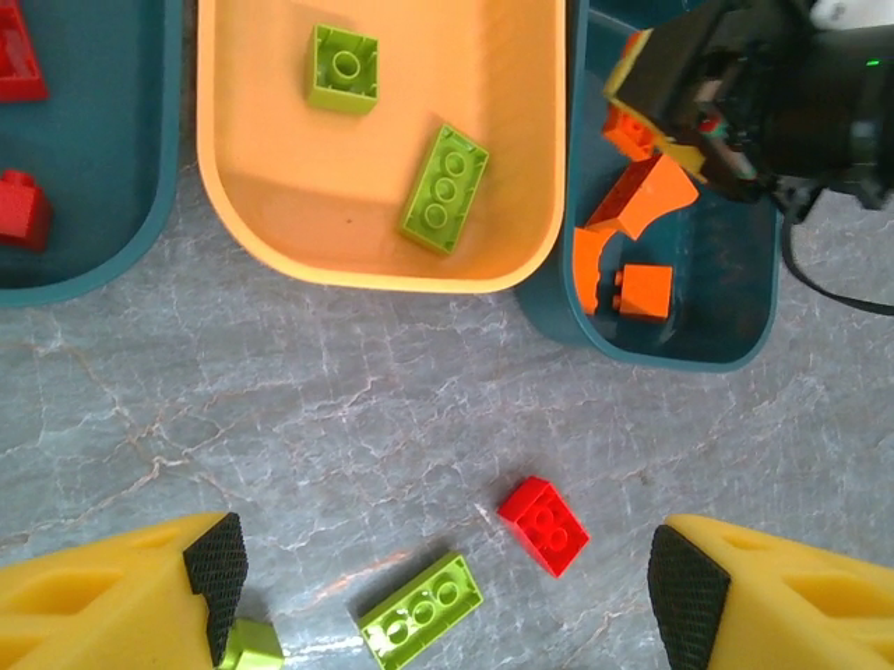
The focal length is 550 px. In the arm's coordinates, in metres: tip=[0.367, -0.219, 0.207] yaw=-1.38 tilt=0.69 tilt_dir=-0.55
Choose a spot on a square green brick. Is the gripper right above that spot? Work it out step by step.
Square green brick: pixel (342, 59)
Spot straight below the gripper: (257, 423)
Offset right in the picture ≈ 0.036 m
Offset up in the picture ≈ 0.176 m
Picture right, in the arm's axes = (cos(yaw), sin(yaw)) = (cos(-1.38), sin(-1.38)) = (0.190, -0.982)
Picture up, in the arm's axes = (-sin(yaw), cos(yaw)) = (0.982, 0.190)
Move = offset right · picture right + offset up · picture up = 0.036 · (0.190, -0.982) + 0.176 · (0.982, 0.190) = (0.180, -0.002) m
New position = tip + move = (0.367, -0.219) + (0.180, -0.002) = (0.547, -0.221) m
Distance to move = √(0.180² + (-0.002)²) = 0.180 m
Lined up (within 0.02 m)? 0.180 ≥ 0.02, so no
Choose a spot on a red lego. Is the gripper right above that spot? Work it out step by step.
Red lego: pixel (548, 529)
Spot straight below the gripper: (257, 423)
Offset right in the picture ≈ 0.156 m
Offset up in the picture ≈ -0.069 m
Picture right, in the arm's axes = (cos(yaw), sin(yaw)) = (cos(-1.38), sin(-1.38)) = (0.190, -0.982)
Picture up, in the arm's axes = (-sin(yaw), cos(yaw)) = (0.982, 0.190)
Move = offset right · picture right + offset up · picture up = 0.156 · (0.190, -0.982) + (-0.069) · (0.982, 0.190) = (-0.038, -0.166) m
New position = tip + move = (0.367, -0.219) + (-0.038, -0.166) = (0.329, -0.385) m
Distance to move = √((-0.038)² + (-0.166)²) = 0.170 m
Lined up (within 0.02 m)? 0.170 ≥ 0.02, so no
